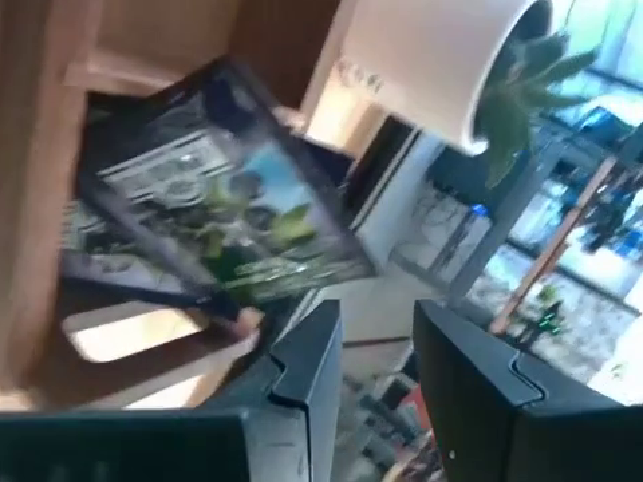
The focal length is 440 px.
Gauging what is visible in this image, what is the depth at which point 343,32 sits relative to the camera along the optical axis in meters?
0.132

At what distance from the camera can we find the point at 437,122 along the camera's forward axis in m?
0.197

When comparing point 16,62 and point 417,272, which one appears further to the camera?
point 417,272

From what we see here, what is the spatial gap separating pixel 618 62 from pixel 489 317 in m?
2.102

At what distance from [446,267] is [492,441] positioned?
104.75 inches

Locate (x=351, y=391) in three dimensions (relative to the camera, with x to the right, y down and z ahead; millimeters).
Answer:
(248, 1221, 3487)

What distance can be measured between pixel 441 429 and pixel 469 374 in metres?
0.021

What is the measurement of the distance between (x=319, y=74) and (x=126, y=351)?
0.154 meters

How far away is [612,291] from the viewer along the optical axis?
253.0 cm

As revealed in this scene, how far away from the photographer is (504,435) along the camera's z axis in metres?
0.059

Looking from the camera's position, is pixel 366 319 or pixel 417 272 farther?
pixel 366 319

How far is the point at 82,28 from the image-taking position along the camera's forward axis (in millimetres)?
79

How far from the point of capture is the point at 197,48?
147mm

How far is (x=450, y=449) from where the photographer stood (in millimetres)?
79

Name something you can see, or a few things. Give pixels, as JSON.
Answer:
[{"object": "dark tea bag", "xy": [208, 201]}]

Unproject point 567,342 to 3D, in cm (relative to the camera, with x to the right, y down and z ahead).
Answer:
(151.5, 62.4, 258.1)

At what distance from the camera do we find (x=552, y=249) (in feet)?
8.178

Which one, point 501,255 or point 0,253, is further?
point 501,255
